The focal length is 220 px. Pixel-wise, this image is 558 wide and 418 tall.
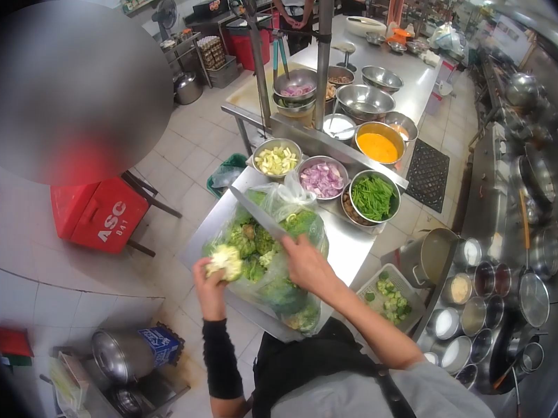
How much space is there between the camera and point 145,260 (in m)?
1.705

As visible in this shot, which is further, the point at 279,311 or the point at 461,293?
the point at 461,293

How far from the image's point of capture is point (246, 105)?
100.4 cm

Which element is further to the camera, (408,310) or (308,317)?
(408,310)

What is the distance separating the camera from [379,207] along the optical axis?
0.613 metres

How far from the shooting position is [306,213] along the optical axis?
55.2 centimetres

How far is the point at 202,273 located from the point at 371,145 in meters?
0.751

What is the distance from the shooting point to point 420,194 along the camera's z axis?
1.672 meters

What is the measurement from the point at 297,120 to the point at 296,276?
2.011 feet

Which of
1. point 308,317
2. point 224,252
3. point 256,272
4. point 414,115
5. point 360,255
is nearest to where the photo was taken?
point 224,252

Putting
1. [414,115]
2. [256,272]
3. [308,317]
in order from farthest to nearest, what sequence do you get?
[414,115] > [256,272] > [308,317]

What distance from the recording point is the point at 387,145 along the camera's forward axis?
76.1 cm

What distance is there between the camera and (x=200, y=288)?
1.347 ft

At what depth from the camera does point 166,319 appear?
59.54 inches

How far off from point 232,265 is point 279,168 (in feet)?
1.424

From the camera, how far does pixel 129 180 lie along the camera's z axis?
120.3 cm

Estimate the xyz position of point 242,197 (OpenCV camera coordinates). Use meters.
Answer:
(-0.101, -0.030, 0.581)

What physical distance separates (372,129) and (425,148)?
1.722 meters

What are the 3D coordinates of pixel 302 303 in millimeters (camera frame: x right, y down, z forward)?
(55, 236, 496)

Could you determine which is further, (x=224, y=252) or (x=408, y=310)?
(x=408, y=310)

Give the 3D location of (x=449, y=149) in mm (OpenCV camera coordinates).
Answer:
(1980, -730, 1866)

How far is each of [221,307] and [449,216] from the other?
2136mm

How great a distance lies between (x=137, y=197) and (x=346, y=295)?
4.569ft
